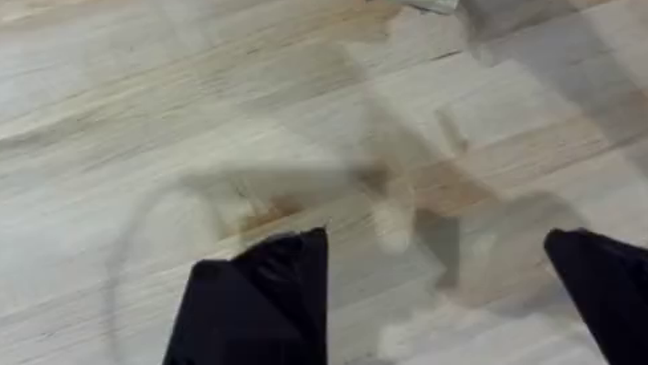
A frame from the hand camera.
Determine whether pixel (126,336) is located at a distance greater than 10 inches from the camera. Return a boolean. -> True
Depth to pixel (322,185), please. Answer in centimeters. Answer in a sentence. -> Pixel (322,185) has a depth from the camera of 42.9 centimeters.
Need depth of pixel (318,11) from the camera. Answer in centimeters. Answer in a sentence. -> The distance from the camera to pixel (318,11) is 44.2 centimeters.
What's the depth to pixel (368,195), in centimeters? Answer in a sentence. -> The range from the camera to pixel (368,195) is 43.3 centimeters.
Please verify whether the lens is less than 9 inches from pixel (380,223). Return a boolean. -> False
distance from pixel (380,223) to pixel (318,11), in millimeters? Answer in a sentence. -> The estimated distance from pixel (318,11) to pixel (380,223) is 199 millimeters.
